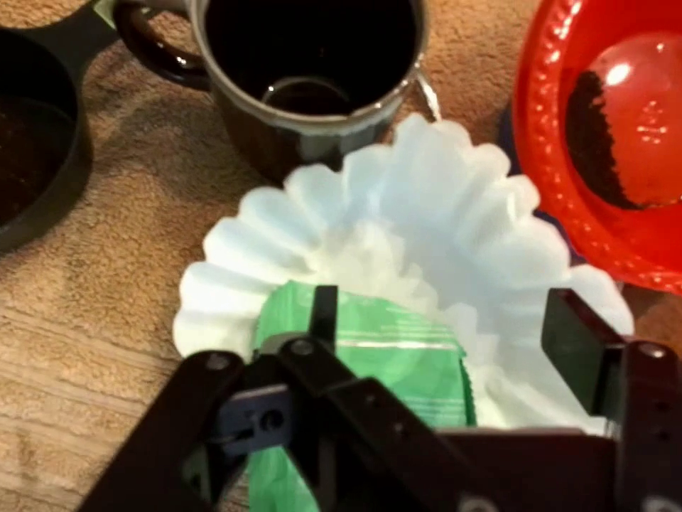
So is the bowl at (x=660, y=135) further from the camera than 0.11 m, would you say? yes
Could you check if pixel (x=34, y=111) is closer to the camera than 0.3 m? yes
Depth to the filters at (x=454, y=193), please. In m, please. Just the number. 0.192
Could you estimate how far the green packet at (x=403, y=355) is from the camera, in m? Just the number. 0.192
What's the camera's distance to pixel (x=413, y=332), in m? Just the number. 0.198
